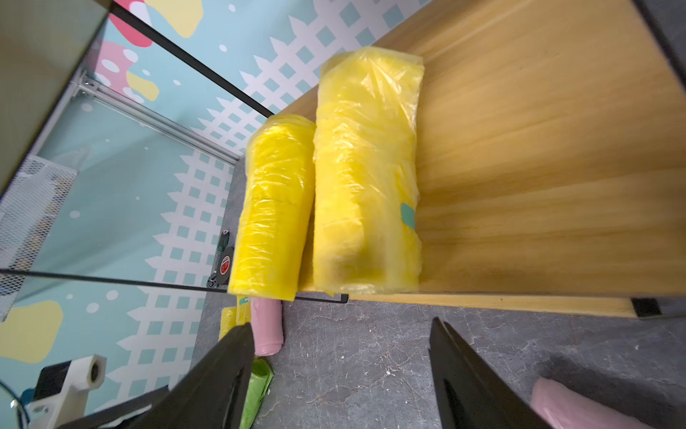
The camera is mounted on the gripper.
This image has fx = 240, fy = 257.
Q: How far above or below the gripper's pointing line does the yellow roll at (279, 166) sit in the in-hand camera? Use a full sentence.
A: Relative to where the jaws point in the wrist view, the yellow roll at (279, 166) is 3.5 centimeters up.
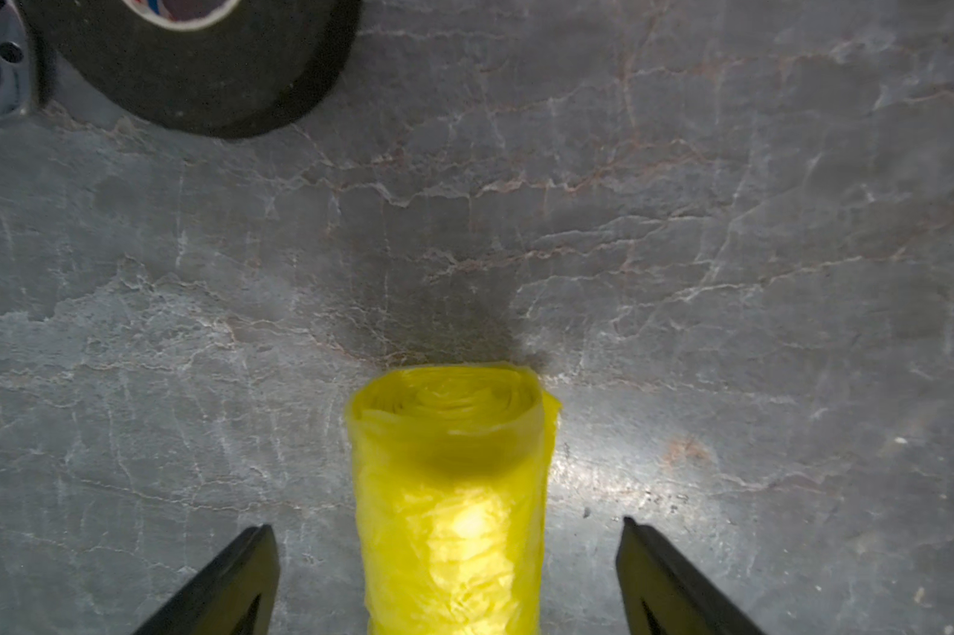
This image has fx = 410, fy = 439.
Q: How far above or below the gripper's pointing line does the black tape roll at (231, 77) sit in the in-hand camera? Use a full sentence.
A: Relative to where the jaws point in the wrist view, the black tape roll at (231, 77) is 9.4 centimeters up.
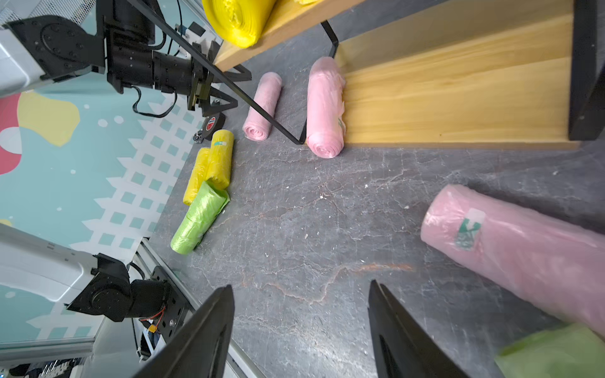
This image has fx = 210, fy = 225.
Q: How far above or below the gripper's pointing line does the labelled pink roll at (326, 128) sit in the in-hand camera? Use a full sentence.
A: Relative to where the jaws point in the wrist view, the labelled pink roll at (326, 128) is 2.7 centimeters up.
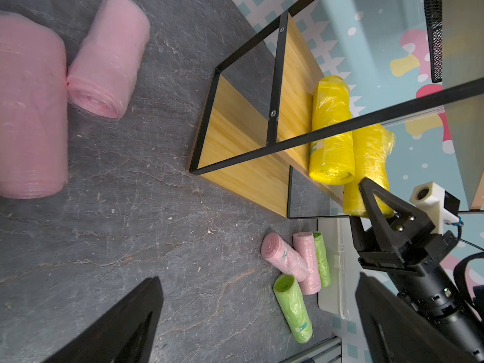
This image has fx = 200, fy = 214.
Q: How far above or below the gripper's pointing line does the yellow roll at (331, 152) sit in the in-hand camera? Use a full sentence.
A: Relative to where the jaws point in the wrist view, the yellow roll at (331, 152) is 0.5 centimeters up.
